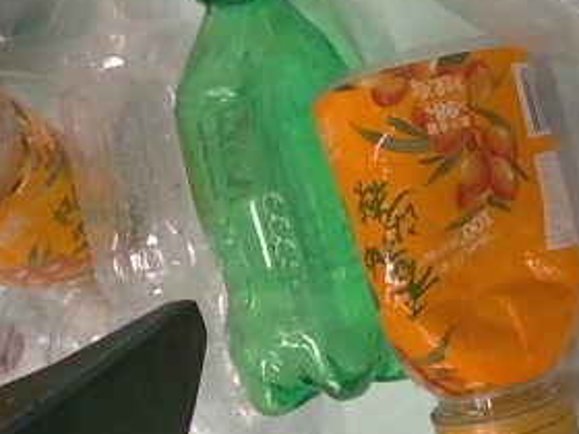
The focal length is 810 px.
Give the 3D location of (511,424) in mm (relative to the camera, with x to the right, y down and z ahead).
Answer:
(57, 54, 203)

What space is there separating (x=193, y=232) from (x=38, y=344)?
12.1 cm

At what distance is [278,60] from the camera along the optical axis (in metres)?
0.253

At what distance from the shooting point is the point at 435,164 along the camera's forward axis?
0.194m

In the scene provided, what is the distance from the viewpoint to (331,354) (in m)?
0.239

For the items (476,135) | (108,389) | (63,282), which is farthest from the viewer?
(63,282)

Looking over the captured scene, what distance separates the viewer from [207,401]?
0.938 feet

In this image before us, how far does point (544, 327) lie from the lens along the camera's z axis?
0.204m

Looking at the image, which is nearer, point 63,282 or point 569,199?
point 569,199

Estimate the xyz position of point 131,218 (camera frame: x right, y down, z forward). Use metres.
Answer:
(-0.053, 0.000, 0.295)

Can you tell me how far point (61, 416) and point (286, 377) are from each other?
149 millimetres

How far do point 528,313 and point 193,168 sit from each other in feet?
0.376

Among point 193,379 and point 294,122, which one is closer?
point 193,379

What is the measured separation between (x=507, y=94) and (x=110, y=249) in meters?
0.160

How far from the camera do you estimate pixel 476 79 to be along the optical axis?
0.195 metres

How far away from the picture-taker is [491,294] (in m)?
0.202

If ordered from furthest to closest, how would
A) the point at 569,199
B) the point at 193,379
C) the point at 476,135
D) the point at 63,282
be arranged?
the point at 63,282 → the point at 569,199 → the point at 476,135 → the point at 193,379

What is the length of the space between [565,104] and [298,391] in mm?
117

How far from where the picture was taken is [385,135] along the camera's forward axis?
0.196 m

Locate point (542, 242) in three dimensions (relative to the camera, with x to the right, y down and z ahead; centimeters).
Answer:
(6.6, 0.7, 20.3)

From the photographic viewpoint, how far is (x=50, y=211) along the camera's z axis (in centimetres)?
30.2

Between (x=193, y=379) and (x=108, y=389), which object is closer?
(x=108, y=389)
